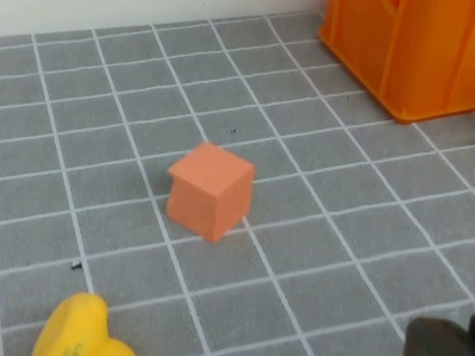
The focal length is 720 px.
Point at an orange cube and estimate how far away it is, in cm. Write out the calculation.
Pixel: (211, 197)
Endpoints: (187, 226), (230, 154)
Apparent size = √((230 - 187)² + (226 - 154)²) = 84 px
Real size ≈ 5.0 cm
Distance from the camera = focal length · real size / apparent size = 720 · 5.0 / 84 = 42.9 cm
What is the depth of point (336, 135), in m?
0.505
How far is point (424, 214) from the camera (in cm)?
44.4
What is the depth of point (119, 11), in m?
0.613
